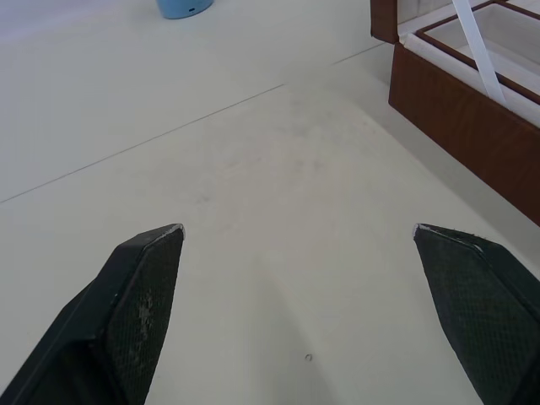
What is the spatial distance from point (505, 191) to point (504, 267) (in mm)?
164

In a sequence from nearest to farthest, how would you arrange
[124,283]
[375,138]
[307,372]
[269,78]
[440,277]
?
[124,283]
[440,277]
[307,372]
[375,138]
[269,78]

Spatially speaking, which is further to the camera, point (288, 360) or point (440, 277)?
point (288, 360)

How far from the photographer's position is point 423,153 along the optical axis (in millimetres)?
238

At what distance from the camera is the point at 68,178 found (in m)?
0.298

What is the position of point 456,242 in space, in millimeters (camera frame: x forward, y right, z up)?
(80, 45, -10)

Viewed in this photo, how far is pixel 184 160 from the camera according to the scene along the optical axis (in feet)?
0.919

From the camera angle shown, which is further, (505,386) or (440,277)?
(440,277)

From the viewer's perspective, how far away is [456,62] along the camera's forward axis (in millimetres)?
200

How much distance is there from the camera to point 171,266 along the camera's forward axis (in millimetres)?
89

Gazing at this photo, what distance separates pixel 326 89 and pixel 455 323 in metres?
0.262

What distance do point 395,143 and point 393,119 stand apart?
0.092 feet

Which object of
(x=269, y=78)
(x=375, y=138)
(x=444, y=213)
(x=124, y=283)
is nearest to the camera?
(x=124, y=283)

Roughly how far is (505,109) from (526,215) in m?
0.063

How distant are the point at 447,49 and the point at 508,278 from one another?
0.190 meters

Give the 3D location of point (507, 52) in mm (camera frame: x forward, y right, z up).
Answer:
(220, 159, 100)

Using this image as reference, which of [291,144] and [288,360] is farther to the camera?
[291,144]

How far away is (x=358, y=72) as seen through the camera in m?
0.312

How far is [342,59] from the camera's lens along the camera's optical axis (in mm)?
332

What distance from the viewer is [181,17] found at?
18.36 inches

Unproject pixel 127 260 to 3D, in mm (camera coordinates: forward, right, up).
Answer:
(69, -30, -12)

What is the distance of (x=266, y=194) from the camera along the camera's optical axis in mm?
239

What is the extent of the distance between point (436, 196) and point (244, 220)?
5.02 inches
